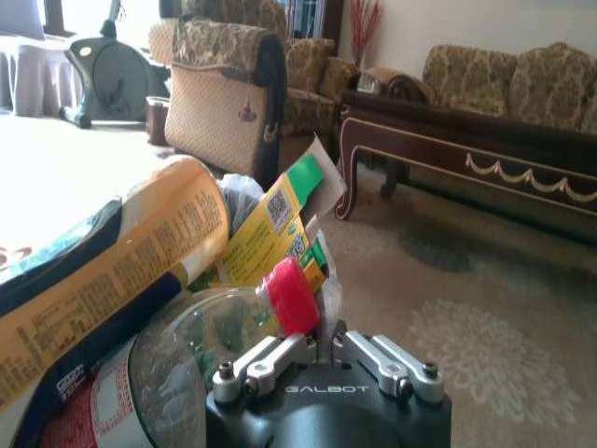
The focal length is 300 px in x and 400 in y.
From the camera's point of view, which is nearer: the spot at x=241, y=299 or the spot at x=29, y=122?
=> spot at x=241, y=299
From the camera's point of view, which is nearer: the spot at x=353, y=88 or the red cap @ x=293, y=297?
=> red cap @ x=293, y=297
From the camera's point of view, which is nearer: the spot at x=469, y=50 or the spot at x=297, y=45?
=> spot at x=297, y=45
